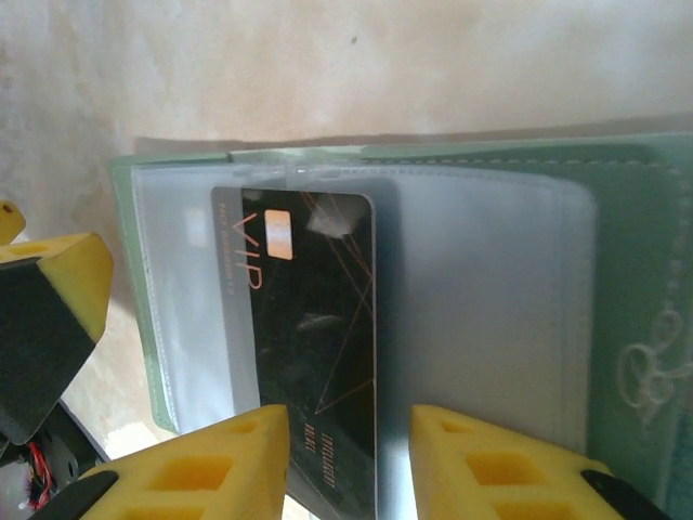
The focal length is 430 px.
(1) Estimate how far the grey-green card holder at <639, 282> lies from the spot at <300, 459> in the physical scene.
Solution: around 0.090 meters
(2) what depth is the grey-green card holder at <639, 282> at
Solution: around 0.065 meters
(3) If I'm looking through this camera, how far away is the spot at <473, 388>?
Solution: around 0.085 meters
